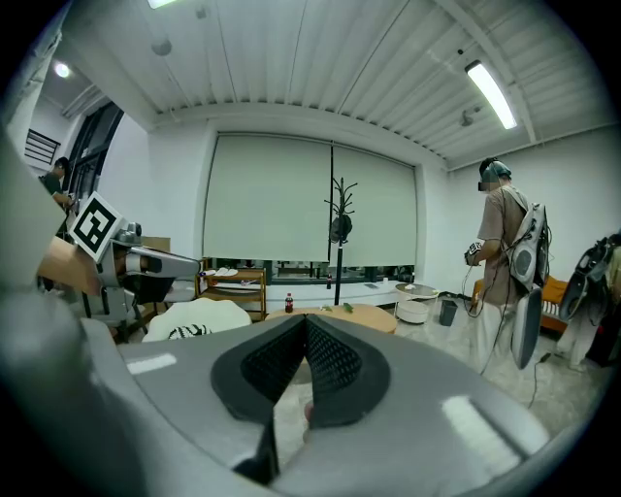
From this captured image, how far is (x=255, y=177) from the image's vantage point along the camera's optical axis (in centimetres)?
182.5

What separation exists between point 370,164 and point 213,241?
2.608 meters

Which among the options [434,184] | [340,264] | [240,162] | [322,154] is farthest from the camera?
[434,184]

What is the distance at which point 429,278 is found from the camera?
2.179 m

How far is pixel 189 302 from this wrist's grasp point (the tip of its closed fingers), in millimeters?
1551

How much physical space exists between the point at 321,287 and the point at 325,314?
919mm

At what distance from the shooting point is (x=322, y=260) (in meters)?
2.013

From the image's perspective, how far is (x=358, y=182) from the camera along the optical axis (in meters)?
2.108

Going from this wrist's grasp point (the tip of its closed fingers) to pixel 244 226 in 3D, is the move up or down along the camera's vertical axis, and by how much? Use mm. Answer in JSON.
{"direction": "up", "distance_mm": 231}

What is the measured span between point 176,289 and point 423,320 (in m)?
2.942

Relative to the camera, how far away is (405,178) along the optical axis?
2.306 m

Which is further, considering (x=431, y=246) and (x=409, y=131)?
(x=431, y=246)

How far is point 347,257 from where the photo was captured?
6.806 feet

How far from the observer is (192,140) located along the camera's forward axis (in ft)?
4.720

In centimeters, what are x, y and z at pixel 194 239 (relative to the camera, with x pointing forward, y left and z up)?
(151.8, 137.2, 1.3)

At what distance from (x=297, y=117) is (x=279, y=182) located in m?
0.916

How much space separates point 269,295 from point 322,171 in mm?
1829

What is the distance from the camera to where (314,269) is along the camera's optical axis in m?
2.774

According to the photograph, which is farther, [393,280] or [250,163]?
[393,280]

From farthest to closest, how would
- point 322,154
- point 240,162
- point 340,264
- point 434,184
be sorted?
point 434,184 → point 322,154 → point 240,162 → point 340,264

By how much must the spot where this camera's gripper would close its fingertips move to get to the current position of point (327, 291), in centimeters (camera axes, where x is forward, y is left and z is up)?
(180.0, -26.6, -63.8)

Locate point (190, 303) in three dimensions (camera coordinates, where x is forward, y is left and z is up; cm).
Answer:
(107.5, 107.8, -57.8)

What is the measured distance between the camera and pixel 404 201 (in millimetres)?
2291

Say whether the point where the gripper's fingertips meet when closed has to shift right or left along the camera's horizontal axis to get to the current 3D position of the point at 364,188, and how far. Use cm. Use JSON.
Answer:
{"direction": "right", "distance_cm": 87.7}

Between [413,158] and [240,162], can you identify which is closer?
[240,162]

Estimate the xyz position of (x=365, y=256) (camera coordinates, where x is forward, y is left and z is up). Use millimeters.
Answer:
(2129, -864, -247)

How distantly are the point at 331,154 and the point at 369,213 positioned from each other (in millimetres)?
1059
